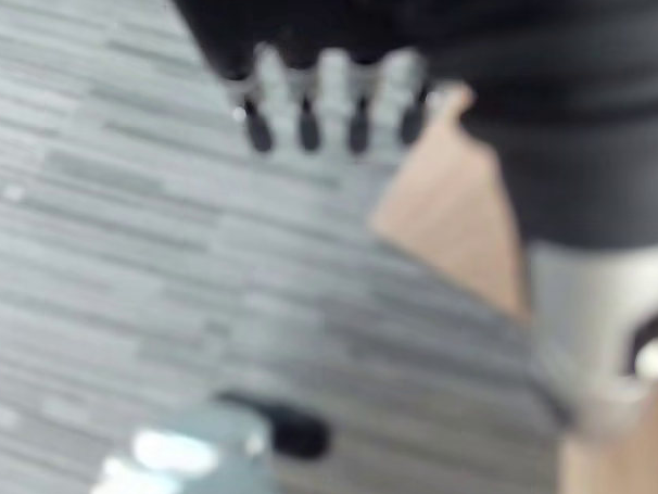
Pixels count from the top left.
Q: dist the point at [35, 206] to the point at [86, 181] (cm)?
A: 9.1 centimetres
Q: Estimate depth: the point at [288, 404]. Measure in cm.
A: 50.8 centimetres
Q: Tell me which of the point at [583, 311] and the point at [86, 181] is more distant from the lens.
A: The point at [86, 181]
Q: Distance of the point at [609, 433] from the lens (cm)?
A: 11.4 centimetres
